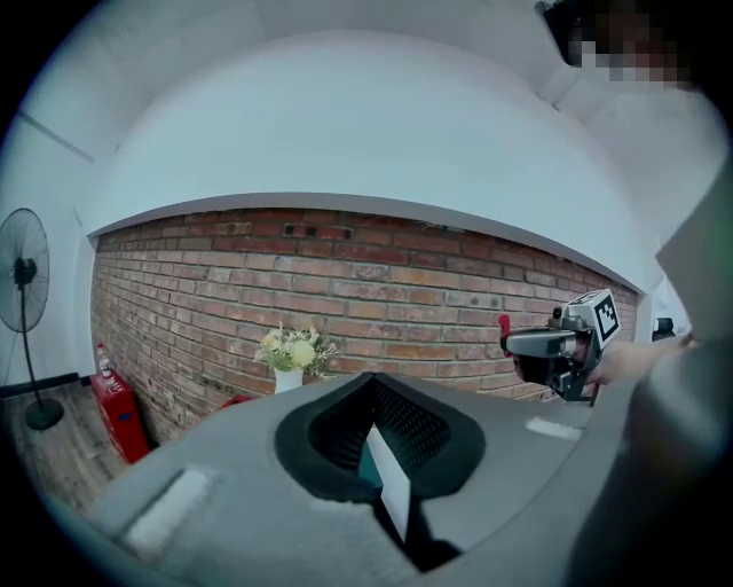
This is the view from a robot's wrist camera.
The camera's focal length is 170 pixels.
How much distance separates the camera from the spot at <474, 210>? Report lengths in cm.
40.7 cm
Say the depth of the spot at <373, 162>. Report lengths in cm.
40.5 cm
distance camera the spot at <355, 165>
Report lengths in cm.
40.2 cm
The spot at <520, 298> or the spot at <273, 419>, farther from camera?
the spot at <520, 298>
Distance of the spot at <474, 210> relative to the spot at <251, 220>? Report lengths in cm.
72.3 cm
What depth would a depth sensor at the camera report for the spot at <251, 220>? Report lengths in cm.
52.9 cm
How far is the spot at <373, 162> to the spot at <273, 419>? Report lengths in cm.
53.2 cm
